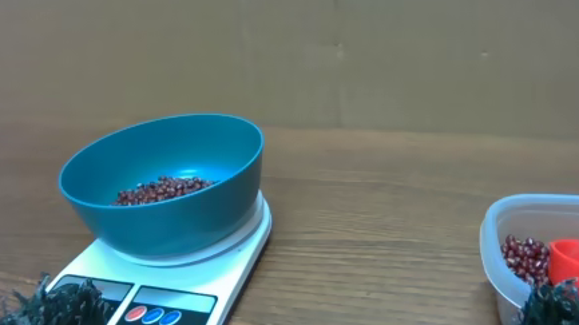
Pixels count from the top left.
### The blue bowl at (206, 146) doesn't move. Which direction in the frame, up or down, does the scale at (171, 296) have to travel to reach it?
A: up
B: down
A

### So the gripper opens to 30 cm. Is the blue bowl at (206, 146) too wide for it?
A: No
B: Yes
A

